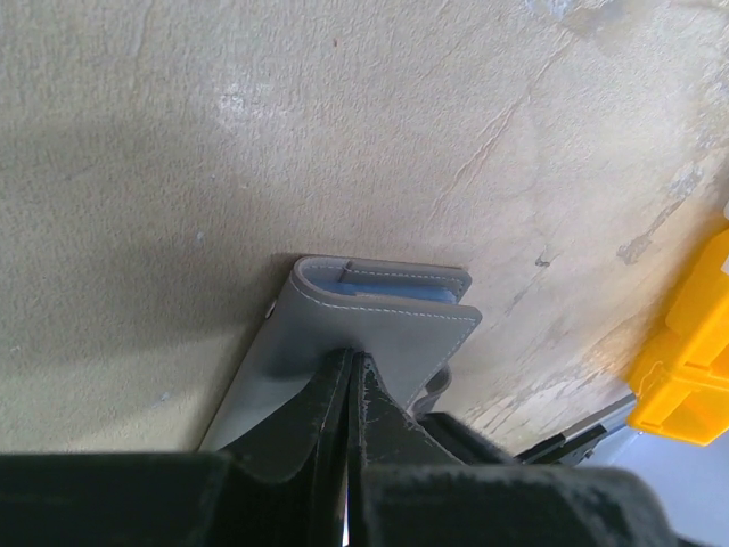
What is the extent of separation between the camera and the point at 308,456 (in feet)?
0.23

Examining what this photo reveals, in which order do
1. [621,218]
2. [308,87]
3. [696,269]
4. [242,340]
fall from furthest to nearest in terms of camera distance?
[696,269]
[621,218]
[242,340]
[308,87]

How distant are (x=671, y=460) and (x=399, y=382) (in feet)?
2.21

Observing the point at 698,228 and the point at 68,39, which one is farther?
the point at 698,228

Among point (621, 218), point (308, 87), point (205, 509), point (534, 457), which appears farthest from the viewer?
point (534, 457)

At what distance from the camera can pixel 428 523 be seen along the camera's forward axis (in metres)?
0.03

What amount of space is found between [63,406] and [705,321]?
0.34m

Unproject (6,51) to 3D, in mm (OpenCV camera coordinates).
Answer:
(-54, -33, 75)

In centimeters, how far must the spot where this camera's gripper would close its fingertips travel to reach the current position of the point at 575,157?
10.4

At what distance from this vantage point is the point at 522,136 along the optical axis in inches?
5.77

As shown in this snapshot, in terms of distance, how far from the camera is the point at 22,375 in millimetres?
114

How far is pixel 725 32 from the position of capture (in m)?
0.16

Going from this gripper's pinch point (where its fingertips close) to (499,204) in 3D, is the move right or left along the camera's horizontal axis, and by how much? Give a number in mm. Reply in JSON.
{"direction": "right", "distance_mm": 49}

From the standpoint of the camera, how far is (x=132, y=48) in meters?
0.08

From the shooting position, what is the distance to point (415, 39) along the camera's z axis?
0.11 m

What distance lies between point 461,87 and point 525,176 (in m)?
0.05

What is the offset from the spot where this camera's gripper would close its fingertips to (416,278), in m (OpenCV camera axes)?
(0.021, -0.024, 0.011)

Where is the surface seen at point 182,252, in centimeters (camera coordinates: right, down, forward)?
(-4.2, -0.5, 11.4)

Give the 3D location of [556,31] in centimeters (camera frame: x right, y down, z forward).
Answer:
(5.0, -6.3, 12.6)

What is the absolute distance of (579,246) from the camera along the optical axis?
8.52 inches

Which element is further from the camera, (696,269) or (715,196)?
(696,269)

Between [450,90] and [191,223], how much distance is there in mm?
70

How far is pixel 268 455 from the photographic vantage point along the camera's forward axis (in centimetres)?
7.2

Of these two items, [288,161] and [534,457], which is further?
[534,457]

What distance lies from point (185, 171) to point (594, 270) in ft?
0.68

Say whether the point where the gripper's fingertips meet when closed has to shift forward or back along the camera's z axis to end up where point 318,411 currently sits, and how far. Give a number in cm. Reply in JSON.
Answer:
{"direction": "back", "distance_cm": 5.5}

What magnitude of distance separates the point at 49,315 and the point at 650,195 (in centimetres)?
23.3
